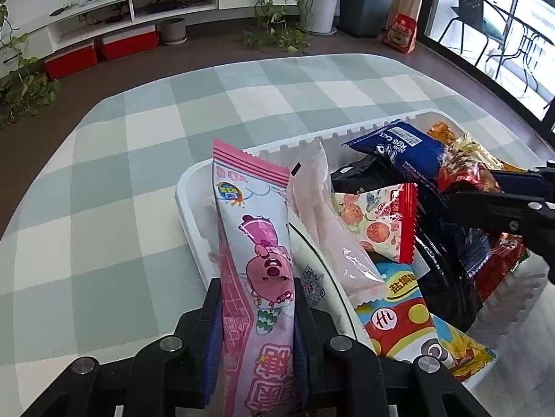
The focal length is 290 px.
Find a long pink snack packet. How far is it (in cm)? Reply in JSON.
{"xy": [261, 403], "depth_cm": 8.6}
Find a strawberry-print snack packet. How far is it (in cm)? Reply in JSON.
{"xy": [361, 215], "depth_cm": 19.2}
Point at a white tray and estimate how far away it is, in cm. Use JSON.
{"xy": [201, 238], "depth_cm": 16.8}
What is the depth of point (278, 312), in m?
0.10
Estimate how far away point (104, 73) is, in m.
1.48
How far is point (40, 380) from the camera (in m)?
0.13
